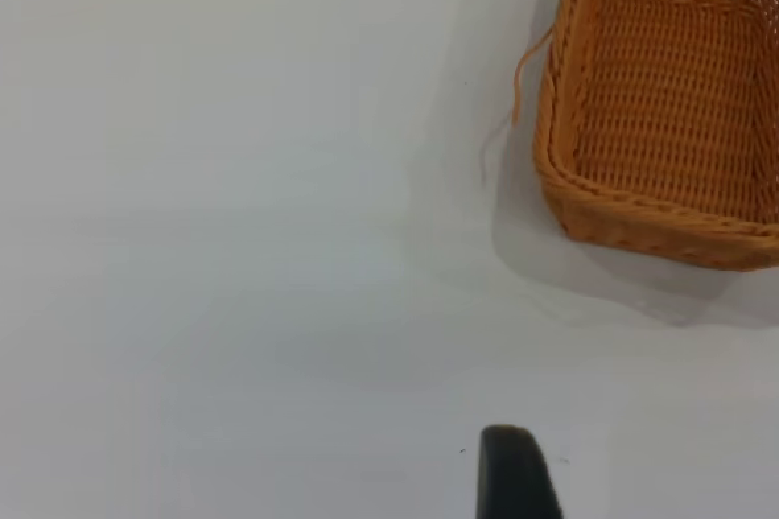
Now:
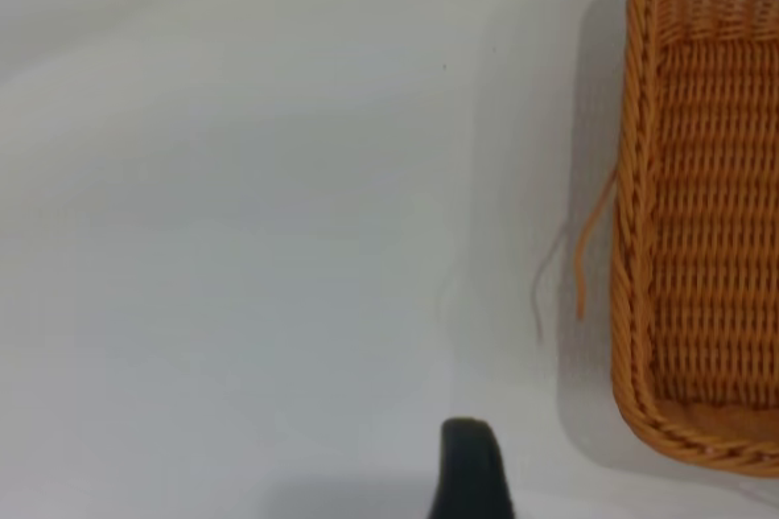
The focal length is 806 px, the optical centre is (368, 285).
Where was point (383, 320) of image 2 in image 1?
[356, 155]
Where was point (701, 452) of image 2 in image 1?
[594, 194]
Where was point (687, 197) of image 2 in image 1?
[610, 98]
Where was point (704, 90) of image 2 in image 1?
[631, 30]
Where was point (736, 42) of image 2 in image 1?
[658, 2]
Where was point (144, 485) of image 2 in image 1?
[135, 248]
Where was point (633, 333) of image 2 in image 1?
[553, 122]
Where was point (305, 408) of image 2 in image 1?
[282, 209]
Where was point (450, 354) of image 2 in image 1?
[408, 185]
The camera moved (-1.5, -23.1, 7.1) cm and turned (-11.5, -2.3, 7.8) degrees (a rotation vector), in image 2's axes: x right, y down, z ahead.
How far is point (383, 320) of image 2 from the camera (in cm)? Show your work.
In image 1: (356, 155)
Lens distortion: small
Without the rotation = (356, 155) rotated by (11.5, 2.3, -7.8) degrees = (359, -18)
Disparity in y = -18 - 320 = -338 px
Pixels from centre = -18 - 285 = -303 px
Depth = (focal length × move down - pixels from centre × move ahead) / disparity = (806 × (-23.1) - (-303) × 7.1) / (-338) = (-18618.6 - (-2151.3)) / (-338) = -16467.3 / (-338) = 48.7 cm
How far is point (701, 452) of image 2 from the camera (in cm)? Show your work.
In image 1: (594, 194)
Lens distortion: small
Without the rotation = (594, 194) rotated by (11.5, 2.3, -7.8) degrees = (614, -12)
Disparity in y = -12 - 452 = -464 px
Pixels from centre = -12 - 285 = -297 px
Depth = (focal length × move down - pixels from centre × move ahead) / disparity = (806 × (-23.1) - (-297) × 7.1) / (-464) = (-18618.6 - (-2108.7)) / (-464) = -16509.9 / (-464) = 35.6 cm
